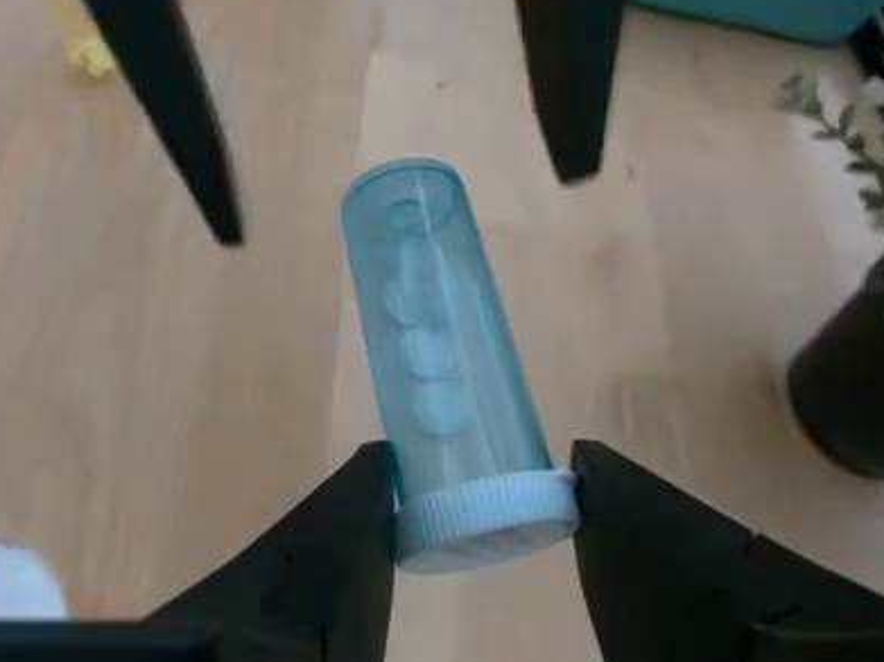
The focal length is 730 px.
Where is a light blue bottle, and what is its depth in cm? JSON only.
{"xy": [482, 491], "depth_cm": 9.2}
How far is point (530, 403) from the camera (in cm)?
10.8
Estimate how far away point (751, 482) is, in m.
0.283
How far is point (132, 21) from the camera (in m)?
0.101
